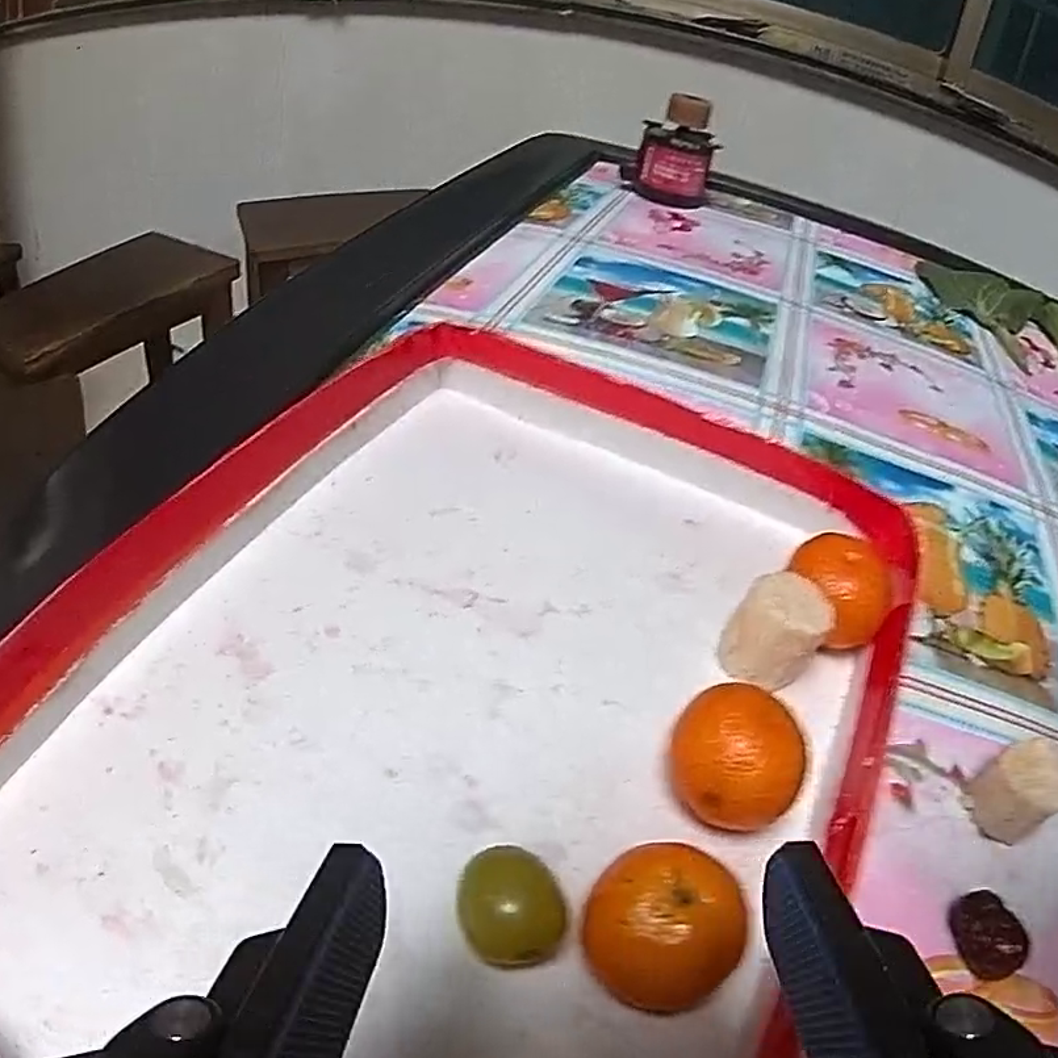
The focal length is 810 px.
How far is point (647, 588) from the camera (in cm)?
26.1
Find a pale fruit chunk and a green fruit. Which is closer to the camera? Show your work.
Pale fruit chunk: at (777, 627), depth ≈ 22.3 cm
Green fruit: at (514, 912), depth ≈ 16.1 cm
Comparison: 16.1 < 22.3
Closer to the camera: green fruit
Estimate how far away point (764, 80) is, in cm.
104.6
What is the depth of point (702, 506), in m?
0.30
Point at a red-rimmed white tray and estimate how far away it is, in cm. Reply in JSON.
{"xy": [426, 627], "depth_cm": 23.4}
